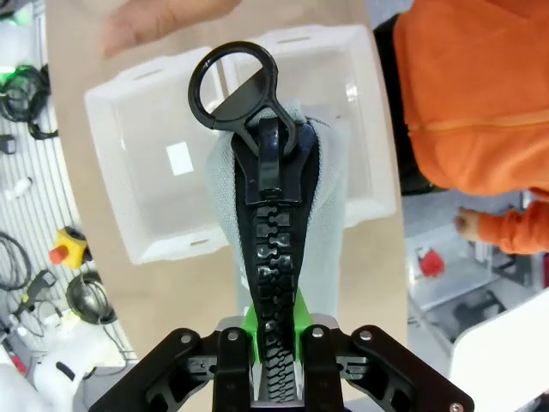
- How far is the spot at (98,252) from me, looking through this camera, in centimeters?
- about 53.5 cm
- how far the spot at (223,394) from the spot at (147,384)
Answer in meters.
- about 0.025 m
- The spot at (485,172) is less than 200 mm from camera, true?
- no
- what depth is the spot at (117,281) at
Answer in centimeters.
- about 55.0 cm
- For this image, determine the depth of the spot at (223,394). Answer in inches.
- about 3.0 in
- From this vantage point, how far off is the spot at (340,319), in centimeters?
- about 58.4 cm
